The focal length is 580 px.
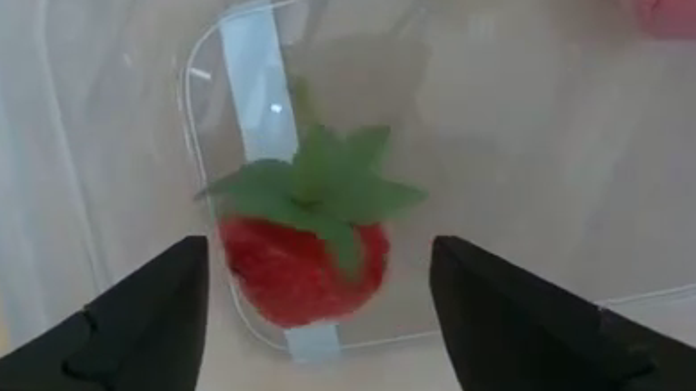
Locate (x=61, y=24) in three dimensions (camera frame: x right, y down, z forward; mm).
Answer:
(-64, -38, 119)

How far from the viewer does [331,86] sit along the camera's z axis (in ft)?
0.413

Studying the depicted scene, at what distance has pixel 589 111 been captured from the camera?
0.131 m

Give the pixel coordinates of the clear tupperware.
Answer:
(20, 74)

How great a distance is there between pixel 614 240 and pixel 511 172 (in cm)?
2.8

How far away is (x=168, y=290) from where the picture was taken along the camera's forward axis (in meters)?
0.079

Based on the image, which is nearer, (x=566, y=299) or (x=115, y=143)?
(x=566, y=299)

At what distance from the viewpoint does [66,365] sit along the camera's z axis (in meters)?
0.058

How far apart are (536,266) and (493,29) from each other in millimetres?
53

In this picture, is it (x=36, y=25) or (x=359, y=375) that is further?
(x=359, y=375)

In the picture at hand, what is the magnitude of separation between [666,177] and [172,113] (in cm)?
10.9

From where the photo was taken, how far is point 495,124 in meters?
0.130

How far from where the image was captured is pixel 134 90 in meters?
0.123

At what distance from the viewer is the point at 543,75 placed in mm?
129

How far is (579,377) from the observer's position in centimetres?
6.9

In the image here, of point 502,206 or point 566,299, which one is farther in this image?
point 502,206

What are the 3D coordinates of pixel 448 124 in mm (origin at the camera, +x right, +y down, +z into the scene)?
(21, -16, 129)

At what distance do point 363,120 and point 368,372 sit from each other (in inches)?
2.32
